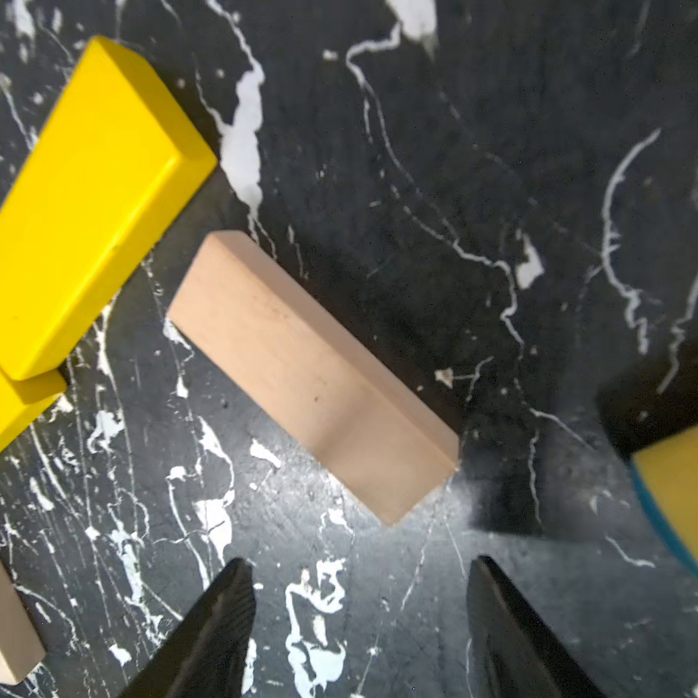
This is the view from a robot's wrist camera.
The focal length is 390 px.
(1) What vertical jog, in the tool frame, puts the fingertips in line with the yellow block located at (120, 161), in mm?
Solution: Go 85 mm up.
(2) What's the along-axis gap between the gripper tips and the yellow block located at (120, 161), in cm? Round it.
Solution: 3 cm in the pointing direction.
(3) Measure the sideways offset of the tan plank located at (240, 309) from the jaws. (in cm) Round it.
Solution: Looks like 3 cm left.
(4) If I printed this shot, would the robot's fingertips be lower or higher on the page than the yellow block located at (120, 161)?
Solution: The robot's fingertips are lower in the shot.
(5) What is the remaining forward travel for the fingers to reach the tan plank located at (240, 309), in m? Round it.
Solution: 0.02 m ahead.
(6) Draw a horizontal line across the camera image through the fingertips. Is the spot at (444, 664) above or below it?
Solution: The spot at (444, 664) appears below the fingertips in the camera image.
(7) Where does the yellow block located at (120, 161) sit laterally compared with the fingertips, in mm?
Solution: I'd say 55 mm left.
